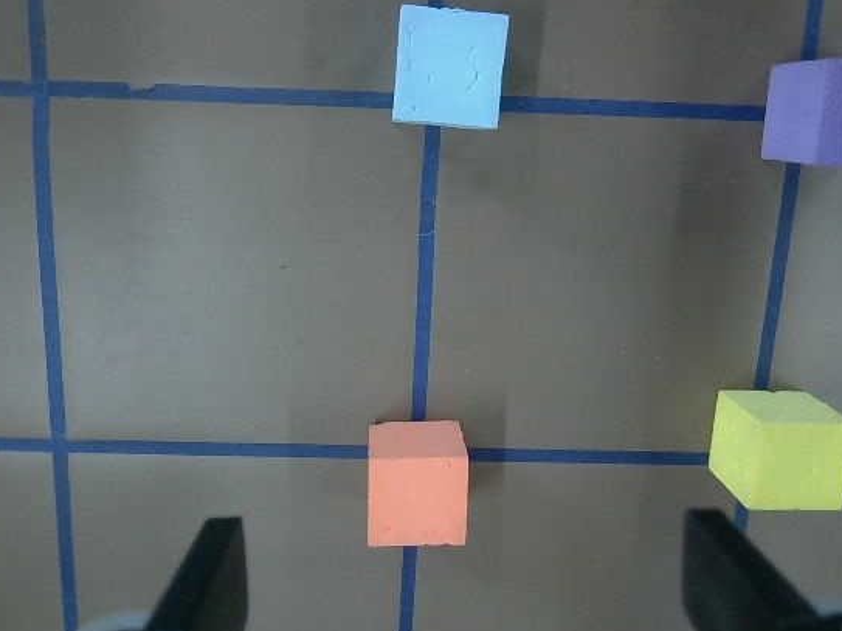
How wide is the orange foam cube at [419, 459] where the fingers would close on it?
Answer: 5.9cm.
